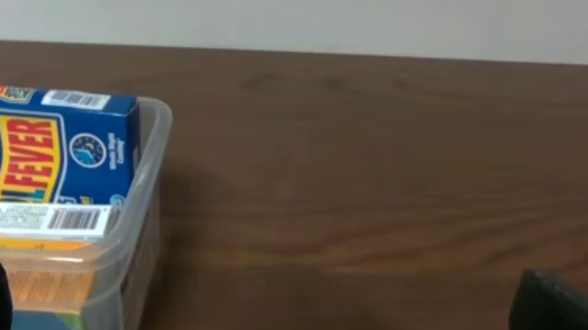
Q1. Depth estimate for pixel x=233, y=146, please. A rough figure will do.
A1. Close to 17 inches.

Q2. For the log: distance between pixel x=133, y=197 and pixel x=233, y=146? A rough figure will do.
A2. Looks like 8 inches.

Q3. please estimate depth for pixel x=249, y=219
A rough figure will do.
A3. Looks like 14 inches.

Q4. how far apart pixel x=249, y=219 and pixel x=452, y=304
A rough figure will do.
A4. The distance is about 5 inches.

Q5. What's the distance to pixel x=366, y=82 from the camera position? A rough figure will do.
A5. Estimated at 22 inches.

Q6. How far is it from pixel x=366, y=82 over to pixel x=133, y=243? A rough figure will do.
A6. Estimated: 15 inches.

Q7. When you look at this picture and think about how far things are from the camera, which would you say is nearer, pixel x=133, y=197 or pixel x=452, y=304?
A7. Pixel x=133, y=197 is nearer the lens.

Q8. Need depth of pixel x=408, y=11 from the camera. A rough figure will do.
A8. Approximately 23 inches.

